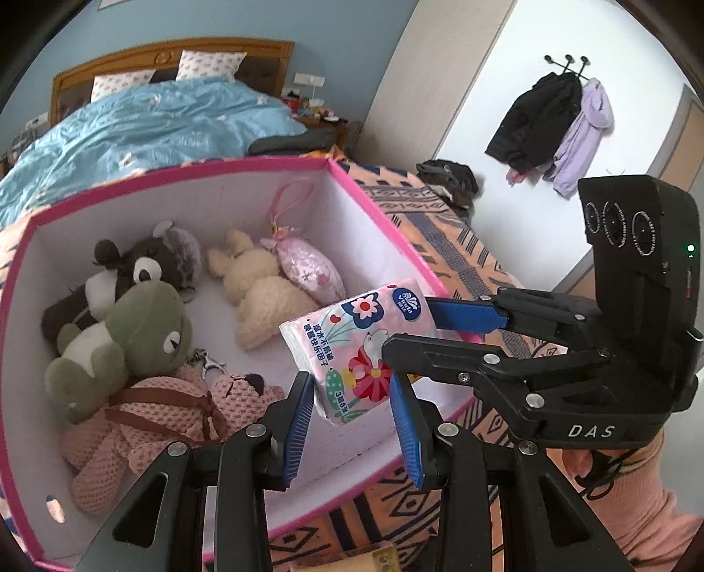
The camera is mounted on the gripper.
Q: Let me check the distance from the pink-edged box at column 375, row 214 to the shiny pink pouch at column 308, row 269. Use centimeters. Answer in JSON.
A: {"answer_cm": 6.8}
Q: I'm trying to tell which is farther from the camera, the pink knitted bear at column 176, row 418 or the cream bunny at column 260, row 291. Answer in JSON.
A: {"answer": "cream bunny"}
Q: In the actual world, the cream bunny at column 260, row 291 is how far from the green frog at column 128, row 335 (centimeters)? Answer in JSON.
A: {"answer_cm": 10.5}
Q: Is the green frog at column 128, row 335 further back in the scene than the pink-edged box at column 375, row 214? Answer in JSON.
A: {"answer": false}
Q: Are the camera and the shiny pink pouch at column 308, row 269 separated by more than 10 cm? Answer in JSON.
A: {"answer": true}
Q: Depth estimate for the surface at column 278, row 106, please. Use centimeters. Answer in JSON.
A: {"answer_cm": 109.5}
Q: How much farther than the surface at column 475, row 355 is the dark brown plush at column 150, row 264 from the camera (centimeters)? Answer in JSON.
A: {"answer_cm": 6.1}
